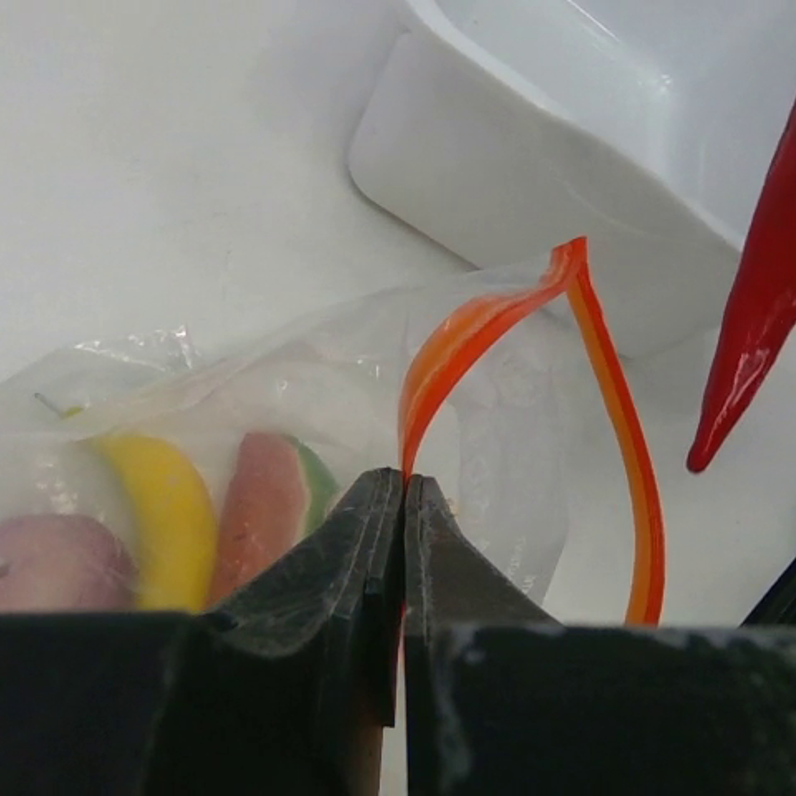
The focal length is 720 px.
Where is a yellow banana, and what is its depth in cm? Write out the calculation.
Position in the image: (176, 526)
Endpoints: (136, 527), (212, 507)
Apparent size = √((212 - 136)² + (527 - 507)²) = 79 px
Physical size ≈ 3.2 cm
Distance from the camera = focal length · physical size / apparent size = 720 · 3.2 / 79 = 29.2 cm
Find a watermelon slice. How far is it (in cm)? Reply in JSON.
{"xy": [279, 463], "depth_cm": 34.5}
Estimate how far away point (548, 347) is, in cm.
49.2
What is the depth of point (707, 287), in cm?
42.4
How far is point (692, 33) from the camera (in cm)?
67.8
